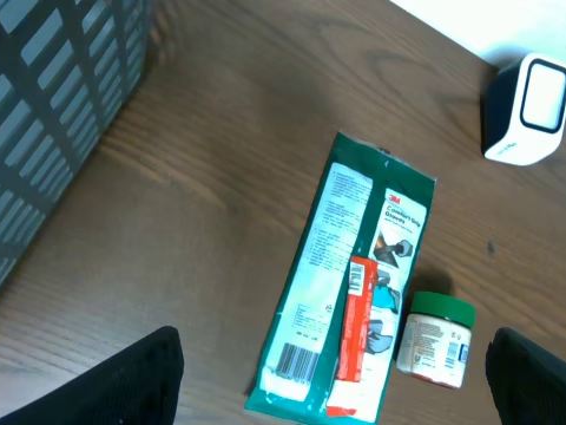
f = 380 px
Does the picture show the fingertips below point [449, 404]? nope
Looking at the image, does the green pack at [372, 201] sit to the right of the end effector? yep
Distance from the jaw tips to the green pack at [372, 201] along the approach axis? 32.3 cm
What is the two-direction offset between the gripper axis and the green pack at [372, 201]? 4.5 cm to the right / 10.7 cm down
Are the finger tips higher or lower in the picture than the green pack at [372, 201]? lower
